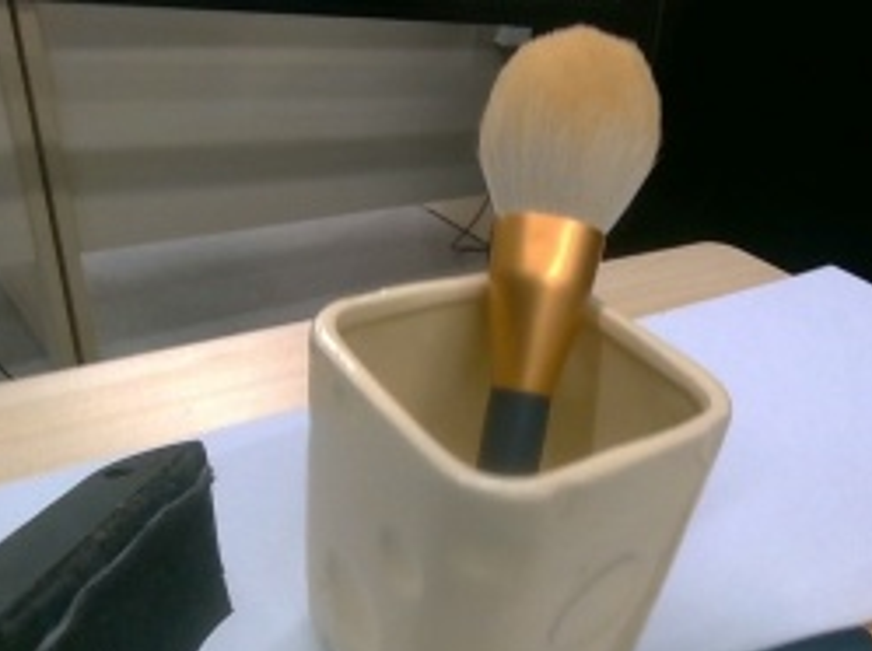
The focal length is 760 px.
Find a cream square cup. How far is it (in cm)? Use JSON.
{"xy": [485, 575], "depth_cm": 15.2}
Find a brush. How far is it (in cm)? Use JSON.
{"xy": [569, 131], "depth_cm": 18.6}
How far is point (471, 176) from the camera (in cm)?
177.9
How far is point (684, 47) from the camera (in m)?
1.255
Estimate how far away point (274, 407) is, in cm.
36.2
